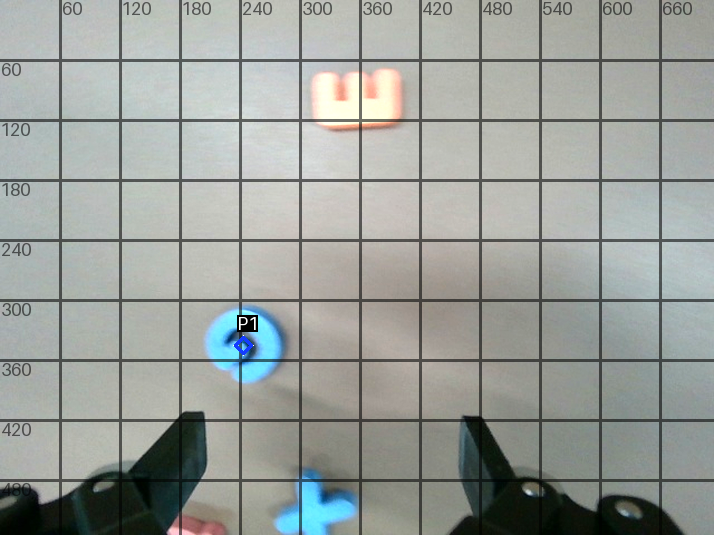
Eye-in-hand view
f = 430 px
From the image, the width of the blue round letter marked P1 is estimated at 3.4 cm.
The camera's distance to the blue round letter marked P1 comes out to 18.9 cm.
